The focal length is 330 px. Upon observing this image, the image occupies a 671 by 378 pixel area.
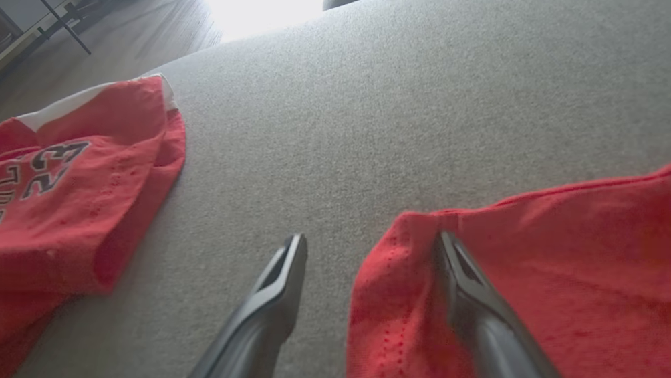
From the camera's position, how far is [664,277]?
69 mm

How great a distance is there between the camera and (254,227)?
131 millimetres

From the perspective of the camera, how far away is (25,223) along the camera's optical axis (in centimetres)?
14.5

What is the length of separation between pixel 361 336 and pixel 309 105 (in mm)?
118

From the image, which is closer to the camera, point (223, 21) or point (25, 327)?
point (25, 327)

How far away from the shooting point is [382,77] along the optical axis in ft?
0.54

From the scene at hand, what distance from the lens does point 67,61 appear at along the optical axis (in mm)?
1707

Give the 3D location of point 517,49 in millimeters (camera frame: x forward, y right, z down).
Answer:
(142, 83, -64)

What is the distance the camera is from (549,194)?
3.46 inches

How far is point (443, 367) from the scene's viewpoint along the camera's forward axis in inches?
3.04

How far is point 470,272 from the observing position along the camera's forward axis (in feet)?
0.26

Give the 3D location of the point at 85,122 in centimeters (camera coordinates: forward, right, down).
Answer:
(19.1, -13.8, -3.7)

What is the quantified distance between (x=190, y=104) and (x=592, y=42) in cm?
22.3

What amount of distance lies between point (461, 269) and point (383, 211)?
0.04 metres

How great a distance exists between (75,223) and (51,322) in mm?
42

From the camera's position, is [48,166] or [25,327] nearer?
[25,327]

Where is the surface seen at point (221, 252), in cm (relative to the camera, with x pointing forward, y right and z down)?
(12.9, -4.3, 2.4)

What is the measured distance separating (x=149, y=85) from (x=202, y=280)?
12.6 cm

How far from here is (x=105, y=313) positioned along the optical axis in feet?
0.43

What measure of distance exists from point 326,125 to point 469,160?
6.9 centimetres

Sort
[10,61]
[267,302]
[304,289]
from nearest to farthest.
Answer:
[267,302] < [304,289] < [10,61]

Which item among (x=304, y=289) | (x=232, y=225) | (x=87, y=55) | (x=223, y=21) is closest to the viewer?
(x=304, y=289)

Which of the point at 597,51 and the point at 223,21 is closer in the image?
the point at 597,51
